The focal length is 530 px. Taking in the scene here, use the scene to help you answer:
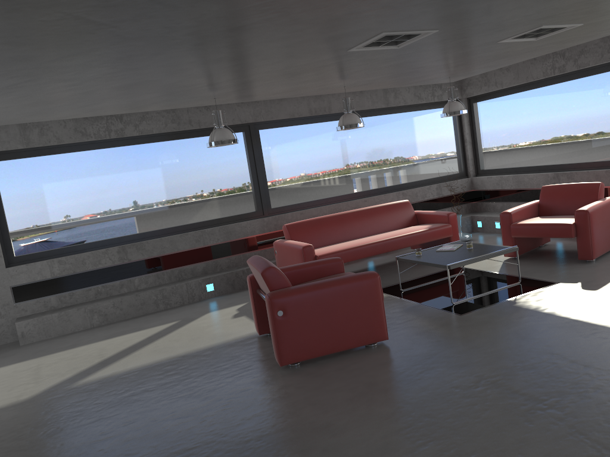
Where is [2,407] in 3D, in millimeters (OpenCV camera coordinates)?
(-2670, 1586, 4666)

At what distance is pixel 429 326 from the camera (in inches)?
199

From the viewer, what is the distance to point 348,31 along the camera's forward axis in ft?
13.0

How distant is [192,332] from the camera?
20.0ft

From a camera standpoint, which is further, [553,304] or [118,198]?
[118,198]

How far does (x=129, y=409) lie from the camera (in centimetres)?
422

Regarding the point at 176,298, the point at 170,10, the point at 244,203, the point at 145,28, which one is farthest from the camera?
the point at 244,203

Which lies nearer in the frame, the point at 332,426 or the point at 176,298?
the point at 332,426

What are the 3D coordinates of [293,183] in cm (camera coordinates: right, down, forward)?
(-18, -74, 867)

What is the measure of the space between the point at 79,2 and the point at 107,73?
65.7 inches

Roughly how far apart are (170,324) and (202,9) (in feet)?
14.9

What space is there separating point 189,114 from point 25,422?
15.7 feet

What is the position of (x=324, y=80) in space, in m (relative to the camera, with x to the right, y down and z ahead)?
(0.24, -1.75, 6.24)

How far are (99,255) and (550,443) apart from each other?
6123 mm

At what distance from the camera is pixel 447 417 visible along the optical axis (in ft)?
11.0

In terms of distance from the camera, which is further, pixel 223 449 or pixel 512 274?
pixel 512 274

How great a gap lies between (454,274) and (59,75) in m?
5.12

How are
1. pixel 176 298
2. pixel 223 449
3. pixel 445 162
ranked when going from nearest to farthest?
pixel 223 449 < pixel 176 298 < pixel 445 162

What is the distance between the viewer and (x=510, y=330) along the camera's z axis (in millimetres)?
4649

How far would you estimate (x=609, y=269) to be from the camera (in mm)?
6047

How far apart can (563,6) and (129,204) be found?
5862 millimetres

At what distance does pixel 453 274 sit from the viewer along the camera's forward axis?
6.89 m

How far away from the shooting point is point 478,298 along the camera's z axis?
572 cm
